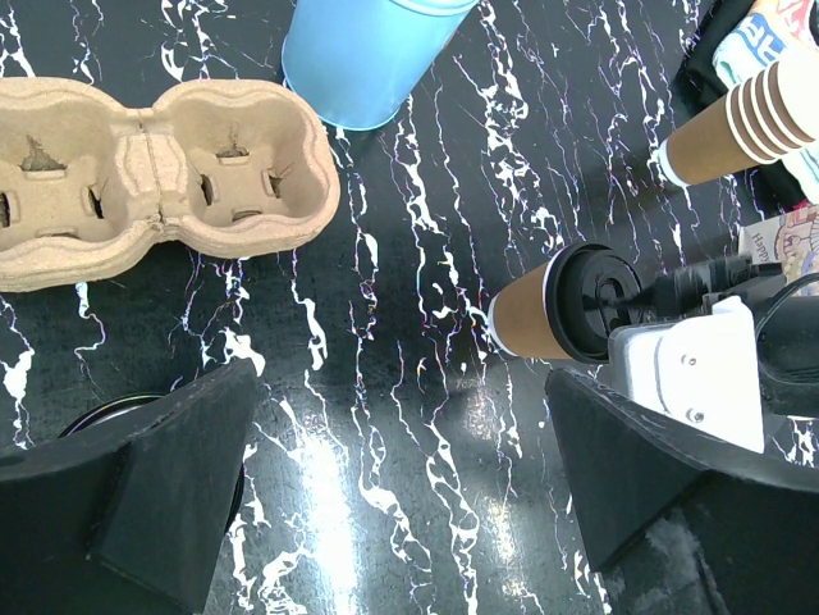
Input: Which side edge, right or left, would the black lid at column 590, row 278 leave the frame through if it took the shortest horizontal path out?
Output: right
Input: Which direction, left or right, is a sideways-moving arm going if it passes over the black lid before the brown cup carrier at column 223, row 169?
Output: left
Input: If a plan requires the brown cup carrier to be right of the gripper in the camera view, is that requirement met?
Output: no
